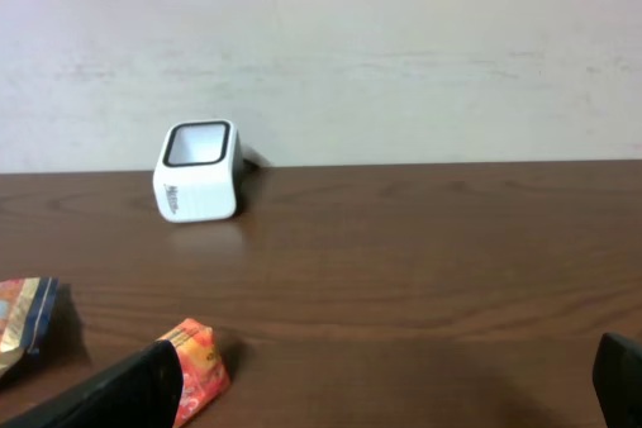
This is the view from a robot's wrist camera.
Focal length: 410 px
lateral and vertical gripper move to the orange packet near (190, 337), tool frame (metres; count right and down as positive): [-0.119, 0.098]
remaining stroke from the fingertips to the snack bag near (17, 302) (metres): 0.182
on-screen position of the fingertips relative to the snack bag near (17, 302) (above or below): below
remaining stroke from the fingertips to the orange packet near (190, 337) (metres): 0.130
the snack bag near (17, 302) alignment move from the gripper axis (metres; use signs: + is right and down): [-0.275, 0.109]
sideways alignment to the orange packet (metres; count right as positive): -0.119
